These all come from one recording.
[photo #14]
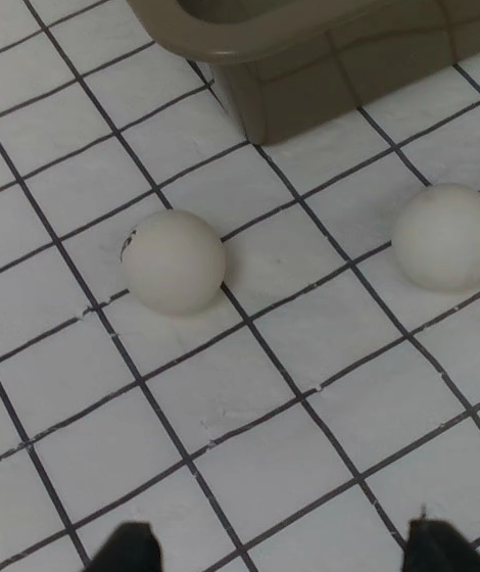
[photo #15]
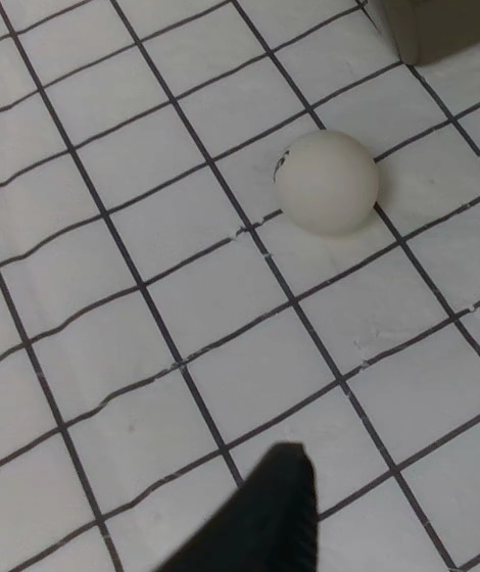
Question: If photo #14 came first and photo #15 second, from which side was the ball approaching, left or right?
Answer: left

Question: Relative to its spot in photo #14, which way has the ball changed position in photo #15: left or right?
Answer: right

